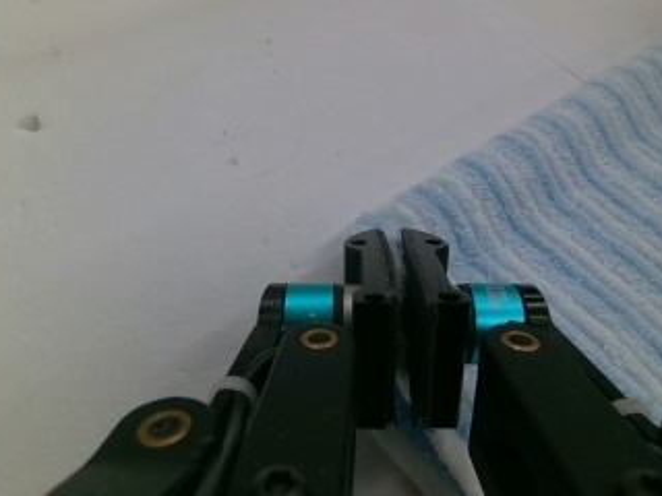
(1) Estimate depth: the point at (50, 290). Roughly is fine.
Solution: 108mm
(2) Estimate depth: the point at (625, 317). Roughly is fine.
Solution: 107mm
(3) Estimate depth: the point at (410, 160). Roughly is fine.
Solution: 148mm
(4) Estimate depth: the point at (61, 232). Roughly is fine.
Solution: 117mm
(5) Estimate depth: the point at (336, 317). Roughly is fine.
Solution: 82mm
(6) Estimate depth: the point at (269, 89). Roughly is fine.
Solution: 157mm
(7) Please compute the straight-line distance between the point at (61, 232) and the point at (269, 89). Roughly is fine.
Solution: 81mm
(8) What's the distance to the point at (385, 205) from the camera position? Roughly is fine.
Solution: 124mm
